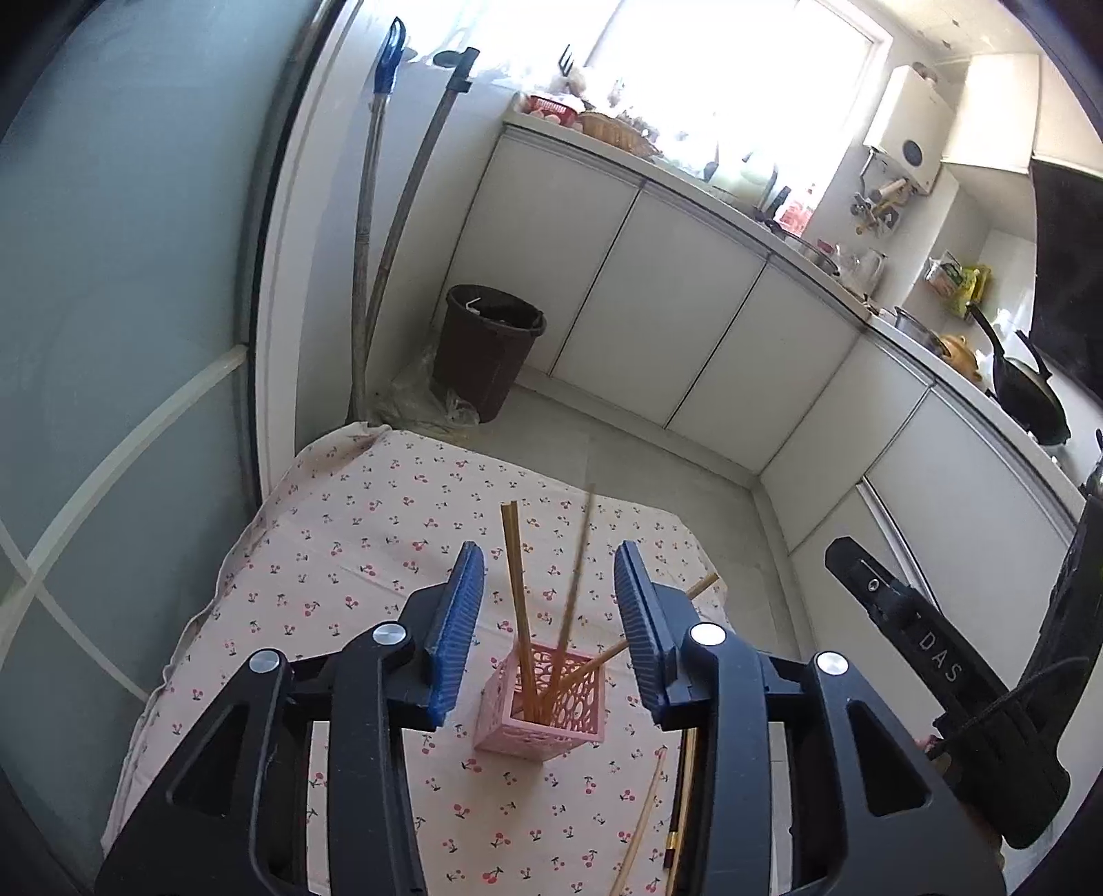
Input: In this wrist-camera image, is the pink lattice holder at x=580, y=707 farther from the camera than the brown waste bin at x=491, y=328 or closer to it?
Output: closer
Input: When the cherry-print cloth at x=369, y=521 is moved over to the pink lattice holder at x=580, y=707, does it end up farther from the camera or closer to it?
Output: closer
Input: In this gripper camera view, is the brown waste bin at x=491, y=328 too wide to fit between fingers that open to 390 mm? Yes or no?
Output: no
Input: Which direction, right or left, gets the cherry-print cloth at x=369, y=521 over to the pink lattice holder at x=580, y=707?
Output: right
